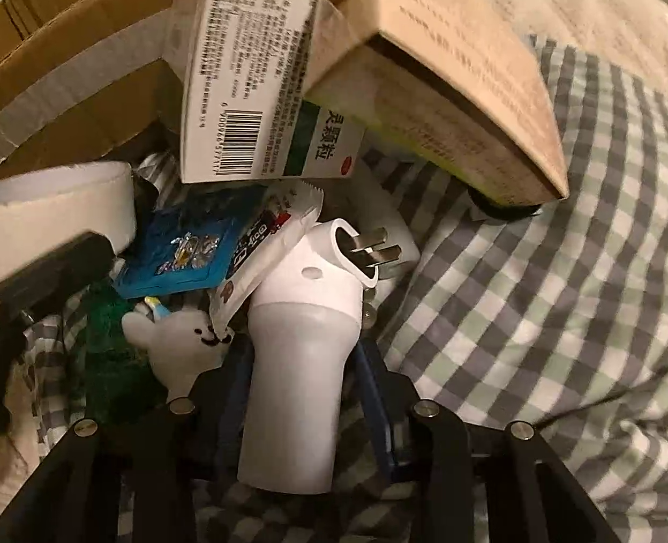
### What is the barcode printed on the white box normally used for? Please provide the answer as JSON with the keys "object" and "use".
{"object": "barcode", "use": "identifying a product when it is scanned"}

### Depth-wise, how much farther is the red-and-white snack sachet at 268,243 than the tan box at 444,77? Reply in plain English.
I'd say 0.058m.

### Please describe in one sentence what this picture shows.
The picture shows a dark gripper reaching towards a white cylindrical object with metal prongs, amid boxes, small packets and a little white toy-like figure on checked fabric.

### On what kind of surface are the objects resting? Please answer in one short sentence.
The objects are resting on a rumpled checked cloth.

